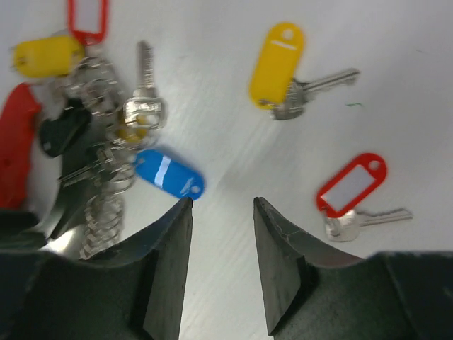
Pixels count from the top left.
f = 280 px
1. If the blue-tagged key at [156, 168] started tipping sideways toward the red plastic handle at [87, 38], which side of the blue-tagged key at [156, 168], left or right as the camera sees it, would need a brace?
left
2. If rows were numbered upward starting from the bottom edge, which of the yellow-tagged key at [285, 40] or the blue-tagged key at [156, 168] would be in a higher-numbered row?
the yellow-tagged key
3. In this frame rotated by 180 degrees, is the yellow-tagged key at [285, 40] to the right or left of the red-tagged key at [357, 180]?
right
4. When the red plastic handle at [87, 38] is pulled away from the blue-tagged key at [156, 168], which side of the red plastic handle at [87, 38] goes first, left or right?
left
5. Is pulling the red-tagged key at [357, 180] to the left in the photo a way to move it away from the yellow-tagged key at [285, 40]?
no
